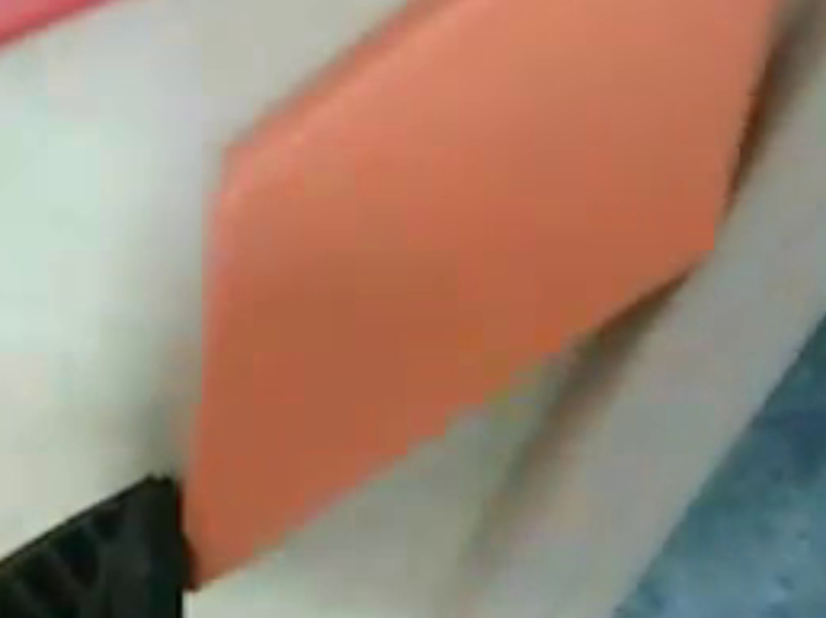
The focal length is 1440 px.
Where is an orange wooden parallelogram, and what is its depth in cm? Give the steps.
Position in the image: (494, 174)
Edge pixels: (407, 4), (637, 304)
Apparent size = sqrt((637 - 407)**2 + (304 - 4)**2) = 378 px
Real size ~ 2.8 cm
Distance = focal length * real size / apparent size = 1440 * 2.8 / 378 = 10.7 cm
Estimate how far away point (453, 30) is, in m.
0.099
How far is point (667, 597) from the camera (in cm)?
12.7
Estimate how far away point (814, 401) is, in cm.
11.8
